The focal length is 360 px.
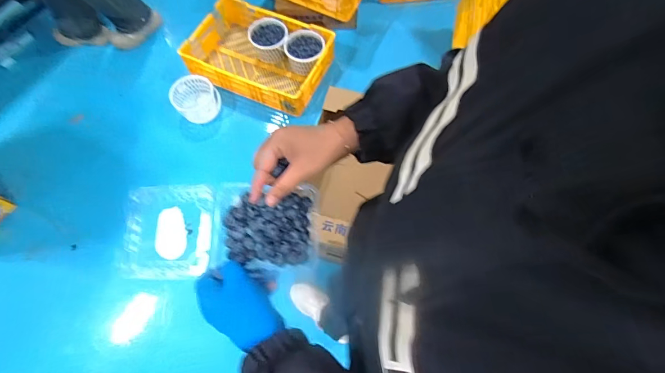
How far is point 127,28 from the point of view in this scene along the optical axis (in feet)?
6.320

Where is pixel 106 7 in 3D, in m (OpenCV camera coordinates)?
(-1.139, -0.906, 1.817)

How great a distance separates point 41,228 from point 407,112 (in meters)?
1.989

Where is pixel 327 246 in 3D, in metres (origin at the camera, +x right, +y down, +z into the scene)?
(-0.006, 0.076, 0.457)

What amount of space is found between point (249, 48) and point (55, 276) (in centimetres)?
143.4

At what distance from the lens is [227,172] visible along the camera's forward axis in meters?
1.857

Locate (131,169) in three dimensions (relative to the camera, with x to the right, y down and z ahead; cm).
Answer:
(-97.0, -8.0, 173.7)

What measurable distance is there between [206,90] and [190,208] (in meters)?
1.410

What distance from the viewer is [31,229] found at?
66.11 inches

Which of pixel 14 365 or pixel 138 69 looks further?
pixel 138 69

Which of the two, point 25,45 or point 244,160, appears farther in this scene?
point 25,45

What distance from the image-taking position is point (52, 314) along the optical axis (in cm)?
159.0

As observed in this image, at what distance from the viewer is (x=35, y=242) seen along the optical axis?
1695mm

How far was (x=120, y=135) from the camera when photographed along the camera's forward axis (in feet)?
5.625

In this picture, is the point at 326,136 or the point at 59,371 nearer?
the point at 326,136

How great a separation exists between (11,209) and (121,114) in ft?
2.068

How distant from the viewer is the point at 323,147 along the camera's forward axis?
0.404 meters

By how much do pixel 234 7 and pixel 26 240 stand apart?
4.960ft

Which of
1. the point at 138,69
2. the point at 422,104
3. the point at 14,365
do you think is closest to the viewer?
the point at 422,104

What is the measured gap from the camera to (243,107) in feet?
5.793

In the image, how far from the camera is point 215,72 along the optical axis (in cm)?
168.5

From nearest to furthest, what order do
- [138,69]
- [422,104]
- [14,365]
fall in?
[422,104]
[14,365]
[138,69]

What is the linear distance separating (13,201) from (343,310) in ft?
6.140
